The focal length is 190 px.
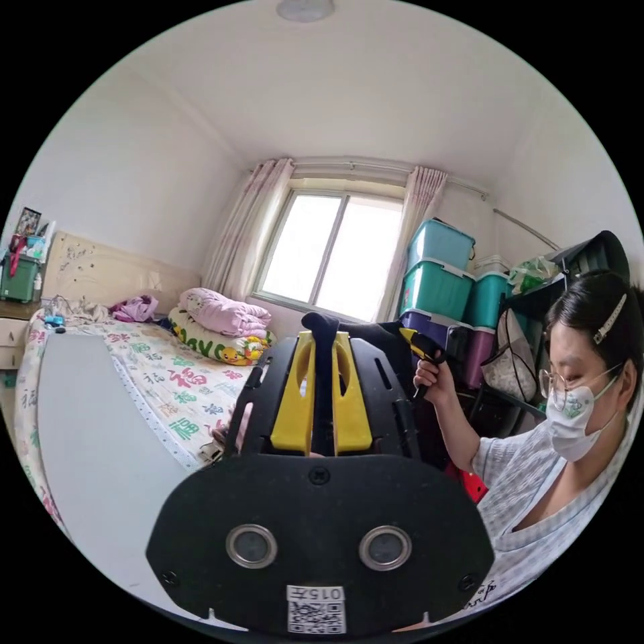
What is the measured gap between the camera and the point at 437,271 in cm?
105.1

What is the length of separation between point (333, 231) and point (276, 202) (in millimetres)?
912

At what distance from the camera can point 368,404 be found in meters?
0.074

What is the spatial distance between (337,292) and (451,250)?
50.85 inches

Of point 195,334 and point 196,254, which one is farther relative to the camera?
point 196,254

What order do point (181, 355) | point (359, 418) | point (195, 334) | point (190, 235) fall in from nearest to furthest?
point (359, 418), point (181, 355), point (195, 334), point (190, 235)

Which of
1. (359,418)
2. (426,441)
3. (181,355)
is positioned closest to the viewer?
(359,418)

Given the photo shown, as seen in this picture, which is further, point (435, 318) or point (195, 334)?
point (195, 334)

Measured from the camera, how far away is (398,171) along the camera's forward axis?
5.745 feet

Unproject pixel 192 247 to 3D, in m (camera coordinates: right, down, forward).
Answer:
(-1.880, -1.149, 2.132)

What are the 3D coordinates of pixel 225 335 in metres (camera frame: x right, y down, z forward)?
(-0.812, 0.060, 1.421)

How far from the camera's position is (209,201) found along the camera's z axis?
208.3 cm

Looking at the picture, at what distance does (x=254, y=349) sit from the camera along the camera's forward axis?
156.8 centimetres

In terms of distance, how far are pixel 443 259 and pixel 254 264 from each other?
2.066 m

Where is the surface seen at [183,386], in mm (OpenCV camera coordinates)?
(-769, 313, 827)

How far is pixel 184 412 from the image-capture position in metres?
0.633

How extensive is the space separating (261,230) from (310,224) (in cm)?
66.1

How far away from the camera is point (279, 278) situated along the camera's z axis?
236.8 centimetres

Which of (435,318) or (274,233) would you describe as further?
(274,233)

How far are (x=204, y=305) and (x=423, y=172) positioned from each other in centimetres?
278.2

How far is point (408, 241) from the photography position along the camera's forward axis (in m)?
1.562

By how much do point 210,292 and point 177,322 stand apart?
0.453 metres

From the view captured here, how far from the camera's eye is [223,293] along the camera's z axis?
84.72 inches
